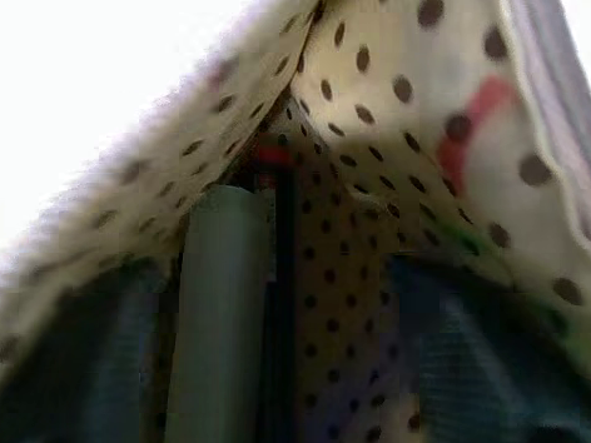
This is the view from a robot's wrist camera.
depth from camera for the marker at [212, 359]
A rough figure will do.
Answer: 11 cm
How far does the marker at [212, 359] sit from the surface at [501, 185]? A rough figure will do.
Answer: 7 cm
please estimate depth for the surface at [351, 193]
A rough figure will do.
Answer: 12 cm
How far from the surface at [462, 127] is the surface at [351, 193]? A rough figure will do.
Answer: 6 cm
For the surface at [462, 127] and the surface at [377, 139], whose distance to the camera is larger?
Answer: The surface at [377, 139]
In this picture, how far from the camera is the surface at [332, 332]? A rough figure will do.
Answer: 13 cm
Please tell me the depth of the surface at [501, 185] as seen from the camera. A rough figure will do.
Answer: 7 cm
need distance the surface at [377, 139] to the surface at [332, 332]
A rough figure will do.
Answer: 5 cm
